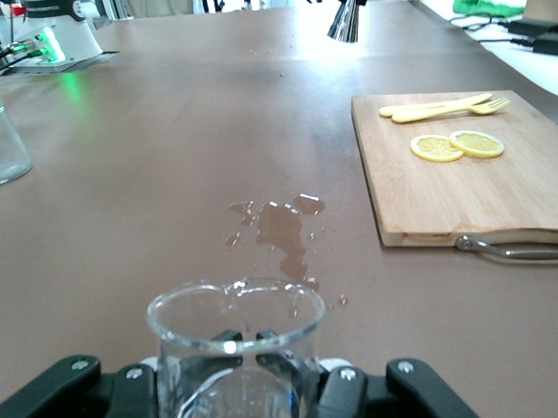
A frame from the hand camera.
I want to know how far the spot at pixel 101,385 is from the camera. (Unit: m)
0.11 m
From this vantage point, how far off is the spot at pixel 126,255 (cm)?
34 cm
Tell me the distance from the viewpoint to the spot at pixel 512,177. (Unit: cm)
37 cm
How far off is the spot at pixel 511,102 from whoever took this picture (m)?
0.51 m
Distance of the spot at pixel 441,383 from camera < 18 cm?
yes
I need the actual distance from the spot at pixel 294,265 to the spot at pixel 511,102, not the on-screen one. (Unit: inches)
17 in
